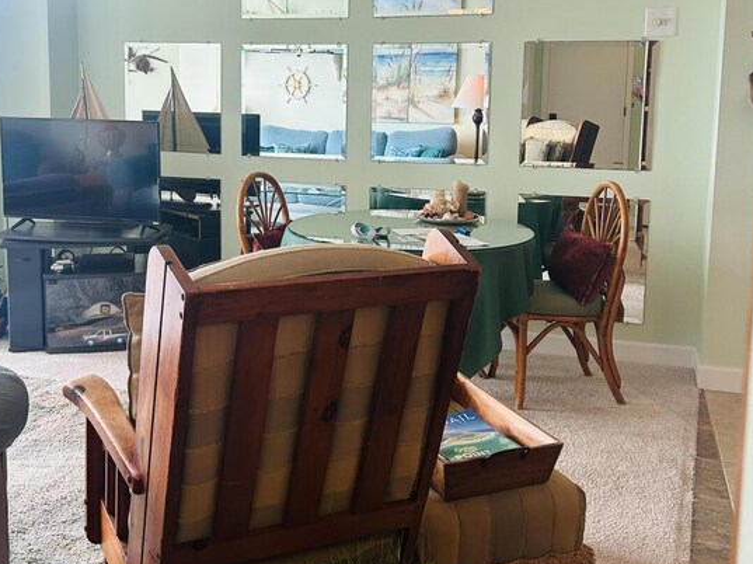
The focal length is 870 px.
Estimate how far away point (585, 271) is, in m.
3.79
